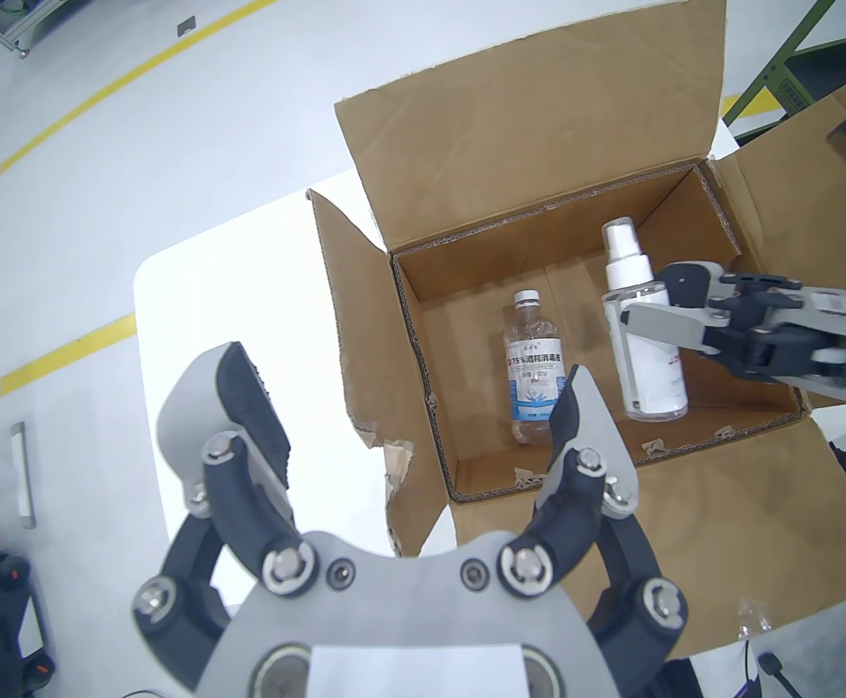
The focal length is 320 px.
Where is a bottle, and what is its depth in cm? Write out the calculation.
Pixel: (648, 367)
Opposite edges: (619, 218), (660, 421)
Span in pixels = sqrt((660 - 619)^2 + (421 - 218)^2) = 207 px
Real span ≈ 14.6 cm
Depth = focal length * real span / span in pixels = 320 * 14.6 / 207 = 22.6 cm
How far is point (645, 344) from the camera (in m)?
0.21
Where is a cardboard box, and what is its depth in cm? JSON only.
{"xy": [494, 163], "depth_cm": 25.9}
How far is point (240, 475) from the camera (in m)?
0.07
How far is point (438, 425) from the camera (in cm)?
29.6
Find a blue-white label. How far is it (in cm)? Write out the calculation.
Pixel: (536, 362)
Opposite edges: (533, 340), (541, 419)
Span in pixels = sqrt((541 - 533)^2 + (419 - 340)^2) = 79 px
Real span ≈ 8.9 cm
Depth = focal length * real span / span in pixels = 320 * 8.9 / 79 = 36.1 cm
